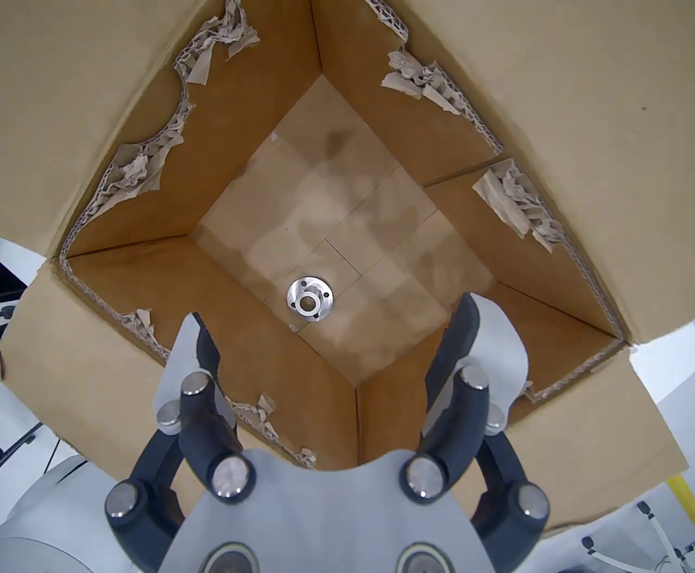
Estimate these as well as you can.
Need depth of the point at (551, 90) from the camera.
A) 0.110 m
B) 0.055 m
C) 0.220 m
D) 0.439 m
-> A
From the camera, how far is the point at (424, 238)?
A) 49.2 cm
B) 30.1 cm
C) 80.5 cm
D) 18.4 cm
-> B
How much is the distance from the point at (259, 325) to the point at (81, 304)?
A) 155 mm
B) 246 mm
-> A
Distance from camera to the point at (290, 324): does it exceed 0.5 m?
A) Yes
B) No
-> B
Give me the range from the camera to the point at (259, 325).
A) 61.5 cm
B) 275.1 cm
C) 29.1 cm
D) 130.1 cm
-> C
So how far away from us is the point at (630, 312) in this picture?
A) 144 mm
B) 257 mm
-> A
